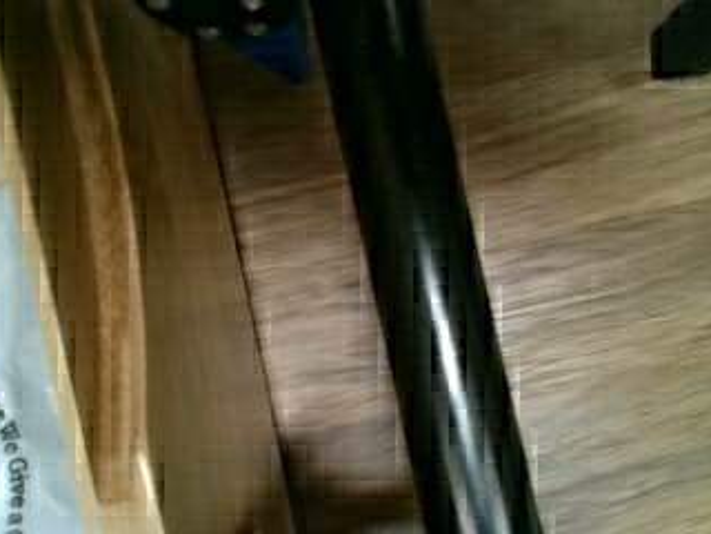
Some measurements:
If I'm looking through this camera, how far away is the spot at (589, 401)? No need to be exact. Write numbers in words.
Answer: One hundred ninety-three millimetres.
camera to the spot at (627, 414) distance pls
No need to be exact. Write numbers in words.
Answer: One hundred ninety-two millimetres.
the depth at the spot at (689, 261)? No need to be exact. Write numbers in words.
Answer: One hundred ninety millimetres.
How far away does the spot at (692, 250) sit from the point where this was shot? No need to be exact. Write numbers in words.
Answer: One hundred ninety millimetres.
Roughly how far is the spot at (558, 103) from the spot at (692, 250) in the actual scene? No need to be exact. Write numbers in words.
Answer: Fifty-four millimetres.
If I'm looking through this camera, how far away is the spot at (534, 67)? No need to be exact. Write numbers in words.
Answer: One hundred ninety-two millimetres.
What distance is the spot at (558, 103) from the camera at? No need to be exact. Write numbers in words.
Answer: One hundred ninety-two millimetres.
